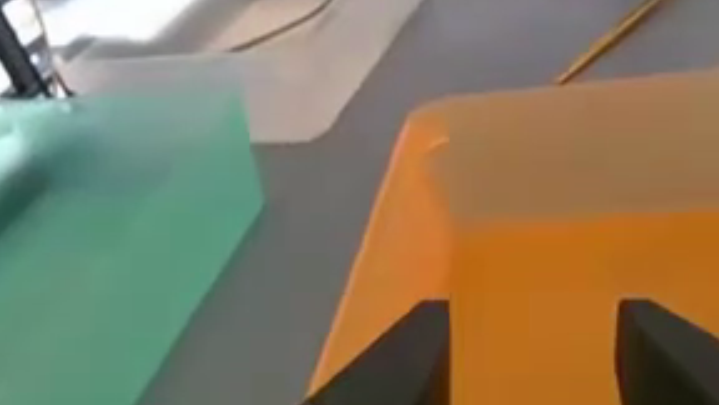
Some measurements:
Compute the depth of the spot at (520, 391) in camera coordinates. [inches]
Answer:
12.1 in
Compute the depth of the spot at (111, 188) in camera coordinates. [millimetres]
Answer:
510 mm
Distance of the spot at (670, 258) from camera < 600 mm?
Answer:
yes
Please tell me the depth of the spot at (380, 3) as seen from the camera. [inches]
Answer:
22.5 in
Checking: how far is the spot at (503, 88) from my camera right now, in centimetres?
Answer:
49.9 cm
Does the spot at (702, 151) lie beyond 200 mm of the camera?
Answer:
yes
